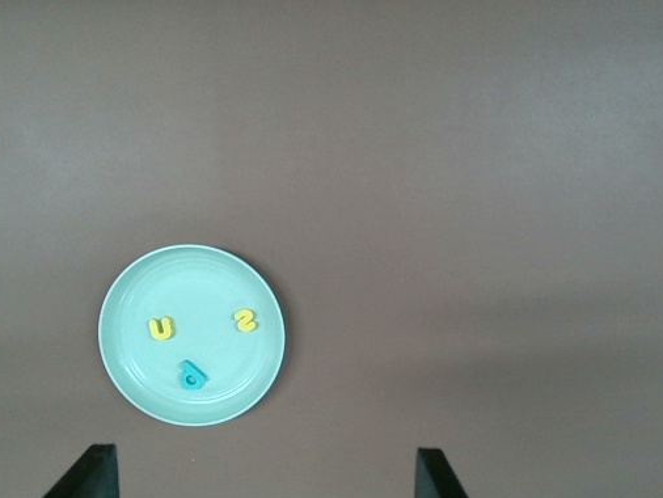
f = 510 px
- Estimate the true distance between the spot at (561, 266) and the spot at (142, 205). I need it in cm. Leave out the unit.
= 46.0
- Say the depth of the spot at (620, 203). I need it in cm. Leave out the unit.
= 56.1
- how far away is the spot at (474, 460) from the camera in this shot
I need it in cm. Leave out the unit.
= 57.6
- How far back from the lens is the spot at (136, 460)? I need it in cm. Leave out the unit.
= 56.1
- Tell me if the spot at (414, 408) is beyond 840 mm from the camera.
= No.
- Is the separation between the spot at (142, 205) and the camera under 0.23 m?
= No.
